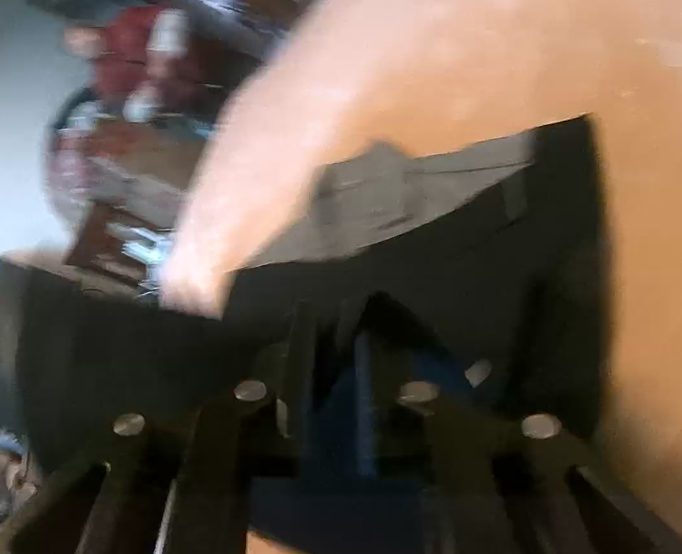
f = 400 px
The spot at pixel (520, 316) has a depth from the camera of 8 in.
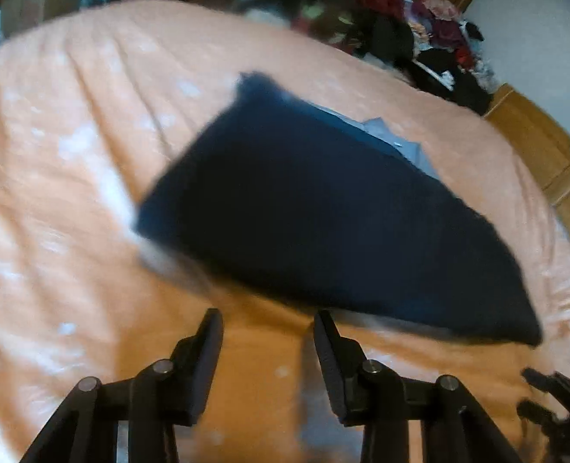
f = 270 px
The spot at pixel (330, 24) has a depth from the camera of 50 in.
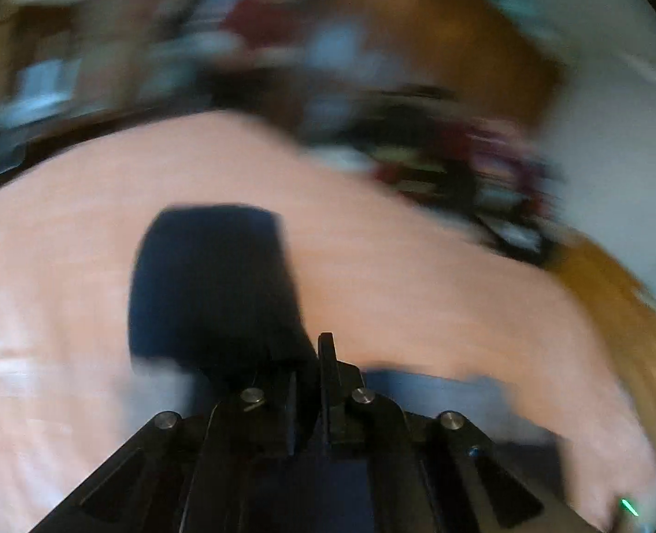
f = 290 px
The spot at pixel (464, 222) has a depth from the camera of 60 in.
